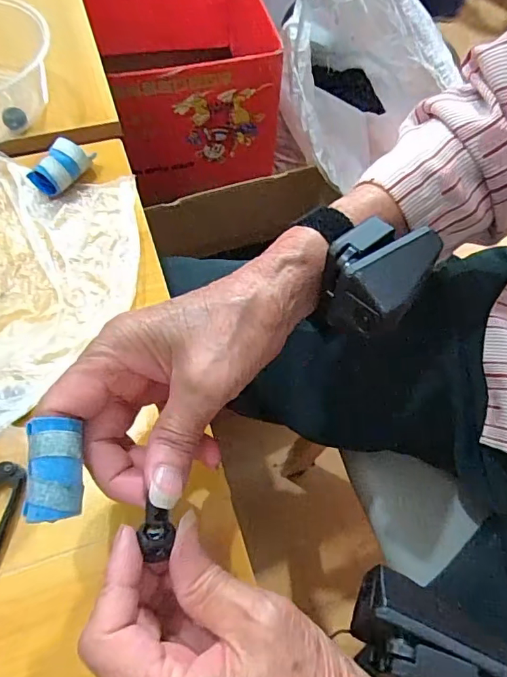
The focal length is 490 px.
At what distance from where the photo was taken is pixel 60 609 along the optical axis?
23.9 centimetres

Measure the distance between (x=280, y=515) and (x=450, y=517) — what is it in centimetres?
39.6

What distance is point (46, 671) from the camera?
22.8 centimetres

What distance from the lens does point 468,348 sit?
0.37m

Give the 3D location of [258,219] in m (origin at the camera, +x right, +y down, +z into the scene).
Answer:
(0.008, -0.187, 0.764)

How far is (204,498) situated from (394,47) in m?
0.75

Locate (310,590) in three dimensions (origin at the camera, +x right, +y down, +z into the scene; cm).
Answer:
(8.0, 35.3, 69.5)

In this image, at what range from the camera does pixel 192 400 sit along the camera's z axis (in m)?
0.21

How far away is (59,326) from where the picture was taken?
1.000 feet

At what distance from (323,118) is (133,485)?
35.90 inches

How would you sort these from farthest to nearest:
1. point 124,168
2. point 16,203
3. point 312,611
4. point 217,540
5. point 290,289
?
point 312,611 > point 124,168 > point 16,203 > point 217,540 > point 290,289

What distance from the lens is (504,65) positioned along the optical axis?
0.26 meters

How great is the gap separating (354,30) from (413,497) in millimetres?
726

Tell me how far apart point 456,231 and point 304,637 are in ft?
0.73

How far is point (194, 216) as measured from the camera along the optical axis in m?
0.73

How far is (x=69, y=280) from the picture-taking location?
1.063 feet

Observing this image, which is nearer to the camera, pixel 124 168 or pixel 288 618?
pixel 288 618

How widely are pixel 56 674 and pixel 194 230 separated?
61.6 cm

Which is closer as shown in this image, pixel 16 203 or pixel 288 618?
pixel 288 618

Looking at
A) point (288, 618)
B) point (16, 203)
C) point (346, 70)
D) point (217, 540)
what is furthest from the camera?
point (346, 70)

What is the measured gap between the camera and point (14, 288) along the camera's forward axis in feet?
1.05

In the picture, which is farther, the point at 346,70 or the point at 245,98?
the point at 346,70

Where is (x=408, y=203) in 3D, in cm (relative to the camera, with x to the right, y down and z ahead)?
(8.3, -7.2, 26.1)
